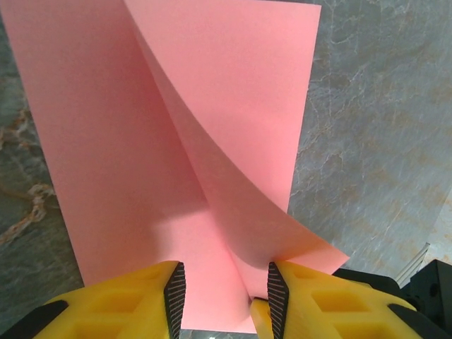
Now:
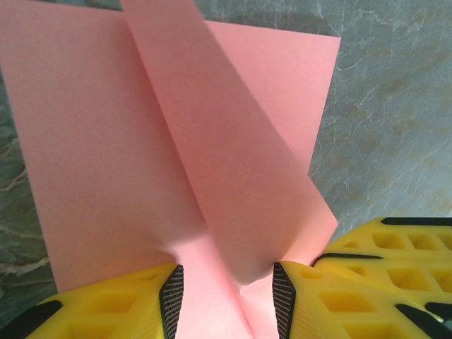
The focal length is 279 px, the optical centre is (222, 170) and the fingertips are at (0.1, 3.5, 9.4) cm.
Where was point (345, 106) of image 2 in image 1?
[338, 79]
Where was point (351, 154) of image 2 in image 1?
[346, 127]
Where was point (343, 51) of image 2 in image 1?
[336, 25]
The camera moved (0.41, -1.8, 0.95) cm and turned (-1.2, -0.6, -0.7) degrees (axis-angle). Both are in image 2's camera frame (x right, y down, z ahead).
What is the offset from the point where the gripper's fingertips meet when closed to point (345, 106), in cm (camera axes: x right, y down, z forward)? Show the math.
In image 1: (338, 79)
Lens distortion: small
Without the rotation = (338, 79) rotated by (1.2, 0.6, 0.7) degrees = (343, 74)
Shift in y = 74 − 106 = -32 px
Pixels from centre = 74 − 170 = -96 px
Depth = (focal length × move down − pixels from centre × move ahead) / shift = (279 × (-1.8) − (-96) × 0.95) / (-32) = (-502.2 − (-91.2)) / (-32) = -411 / (-32) = 12.8 cm
Right of the camera = (x − centre x) × depth / focal length = (345 − 222) × 12.8 / 279 = 5.6 cm
Down from the camera = (y − centre y) × depth / focal length = (106 − 170) × 12.8 / 279 = -2.9 cm
Offset = (right, down, depth) − fingertips = (5.6, -2.9, 12.8) − (0.1, 3.5, 9.4) = (5.5, -6.4, 3.4) cm
Would the fingertips close on that exact spot? no
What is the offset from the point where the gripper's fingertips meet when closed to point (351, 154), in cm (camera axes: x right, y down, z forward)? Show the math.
In image 1: (346, 127)
Lens distortion: small
Without the rotation = (346, 127) rotated by (1.2, 0.6, 0.7) degrees = (351, 122)
Shift in y = 122 − 154 = -32 px
Pixels from centre = 122 − 170 = -48 px
Depth = (focal length × move down − pixels from centre × move ahead) / shift = (279 × (-1.8) − (-48) × 0.95) / (-32) = (-502.2 − (-45.6)) / (-32) = -456.6 / (-32) = 14.3 cm
Right of the camera = (x − centre x) × depth / focal length = (351 − 222) × 14.3 / 279 = 6.6 cm
Down from the camera = (y − centre y) × depth / focal length = (154 − 170) × 14.3 / 279 = -0.8 cm
Offset = (right, down, depth) − fingertips = (6.6, -0.8, 14.3) − (0.1, 3.5, 9.4) = (6.5, -4.3, 4.9) cm
Would the fingertips close on that exact spot? no
